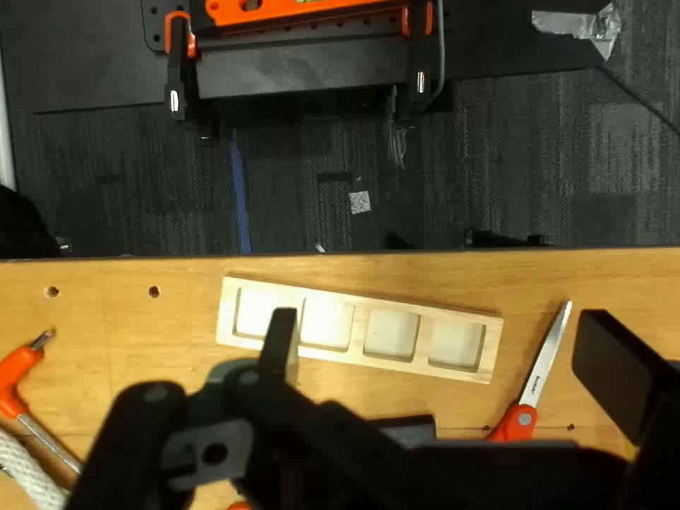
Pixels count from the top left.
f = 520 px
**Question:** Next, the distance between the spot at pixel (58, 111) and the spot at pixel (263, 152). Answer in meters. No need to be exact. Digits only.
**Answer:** 0.78

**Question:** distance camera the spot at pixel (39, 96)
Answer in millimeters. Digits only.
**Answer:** 533

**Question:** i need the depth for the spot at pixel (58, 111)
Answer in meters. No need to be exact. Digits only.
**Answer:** 0.53

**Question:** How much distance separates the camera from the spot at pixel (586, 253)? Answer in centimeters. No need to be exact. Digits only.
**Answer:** 40

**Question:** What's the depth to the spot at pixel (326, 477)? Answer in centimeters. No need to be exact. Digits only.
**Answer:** 8

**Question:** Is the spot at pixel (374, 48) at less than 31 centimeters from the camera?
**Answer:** no

